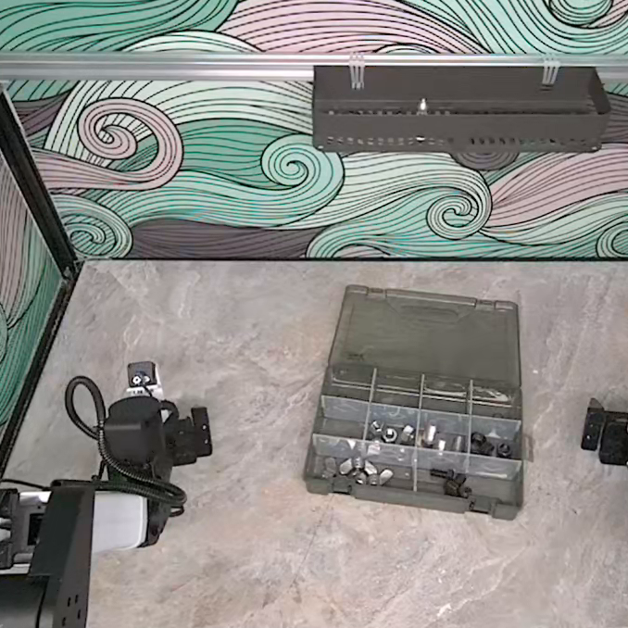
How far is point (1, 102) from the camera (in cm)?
99.8
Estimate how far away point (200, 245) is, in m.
1.239
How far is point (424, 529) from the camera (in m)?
0.910
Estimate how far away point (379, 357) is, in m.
1.081
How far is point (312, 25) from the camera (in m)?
0.950
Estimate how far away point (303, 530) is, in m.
0.910
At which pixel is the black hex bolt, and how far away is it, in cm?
(454, 486), 93.4 cm
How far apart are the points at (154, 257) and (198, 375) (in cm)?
29.5
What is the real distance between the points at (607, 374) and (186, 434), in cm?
66.1
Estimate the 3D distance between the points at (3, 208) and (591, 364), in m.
0.973
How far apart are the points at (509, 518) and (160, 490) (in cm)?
46.5
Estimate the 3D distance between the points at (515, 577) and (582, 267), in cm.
60.8
